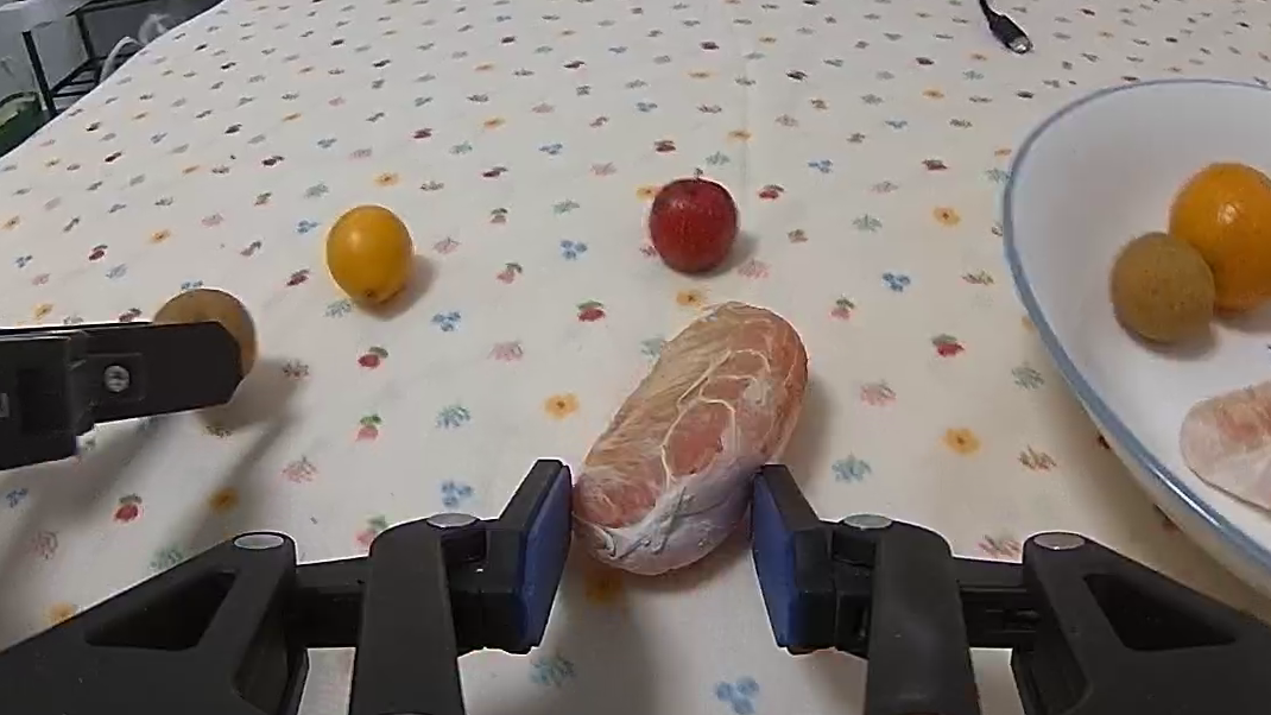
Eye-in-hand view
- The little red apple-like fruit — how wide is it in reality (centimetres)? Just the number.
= 2.3
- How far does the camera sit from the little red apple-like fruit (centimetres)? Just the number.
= 23.2
